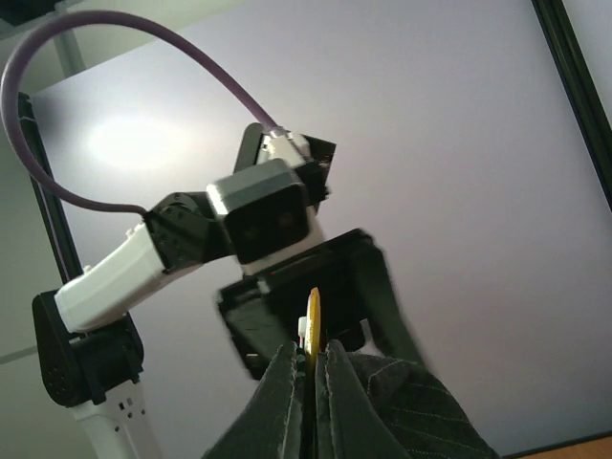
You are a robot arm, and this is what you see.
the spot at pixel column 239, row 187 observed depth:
17.3 centimetres
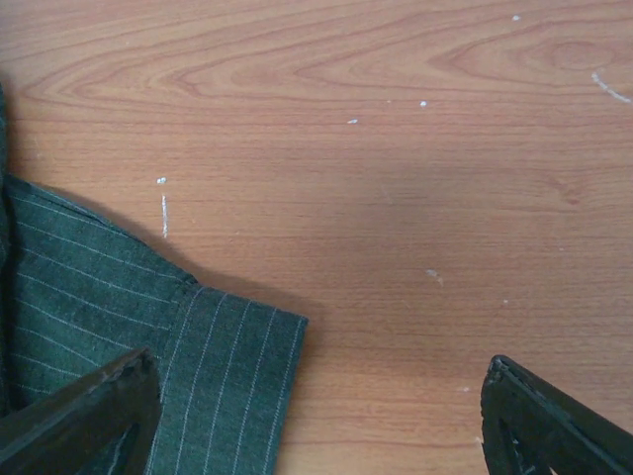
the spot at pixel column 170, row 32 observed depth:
22.8 centimetres
